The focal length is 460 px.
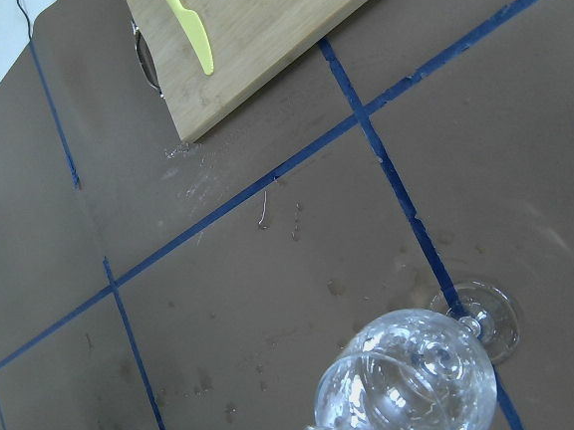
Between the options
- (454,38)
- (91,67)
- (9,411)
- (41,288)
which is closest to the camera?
(454,38)

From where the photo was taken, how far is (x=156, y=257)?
56.5 centimetres

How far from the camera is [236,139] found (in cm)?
49.0

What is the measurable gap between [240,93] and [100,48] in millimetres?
264

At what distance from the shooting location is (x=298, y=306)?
45.3 cm

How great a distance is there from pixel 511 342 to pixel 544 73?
201mm

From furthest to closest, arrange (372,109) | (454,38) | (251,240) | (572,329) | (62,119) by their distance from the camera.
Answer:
(62,119)
(251,240)
(372,109)
(454,38)
(572,329)

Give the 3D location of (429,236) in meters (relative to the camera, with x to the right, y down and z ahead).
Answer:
(0.118, 0.018, 0.380)

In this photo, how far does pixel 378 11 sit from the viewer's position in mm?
399

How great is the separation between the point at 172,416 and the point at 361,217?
35.0 centimetres

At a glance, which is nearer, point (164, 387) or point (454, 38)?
point (454, 38)

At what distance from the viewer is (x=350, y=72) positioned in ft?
1.36

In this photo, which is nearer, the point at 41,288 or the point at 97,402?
the point at 97,402

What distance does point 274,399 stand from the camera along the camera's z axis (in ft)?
1.55

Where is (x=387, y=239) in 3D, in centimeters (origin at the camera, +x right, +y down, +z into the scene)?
(8.7, 2.1, 40.0)

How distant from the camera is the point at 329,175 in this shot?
43.0cm

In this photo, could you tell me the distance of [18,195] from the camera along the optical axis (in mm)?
741

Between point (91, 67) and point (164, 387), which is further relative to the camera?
point (91, 67)

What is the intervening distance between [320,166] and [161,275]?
252mm

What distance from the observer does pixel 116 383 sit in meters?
0.62

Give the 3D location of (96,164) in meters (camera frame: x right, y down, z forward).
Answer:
(-0.256, -0.067, 0.624)

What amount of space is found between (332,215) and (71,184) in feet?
1.37

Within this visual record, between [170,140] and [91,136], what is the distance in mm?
155
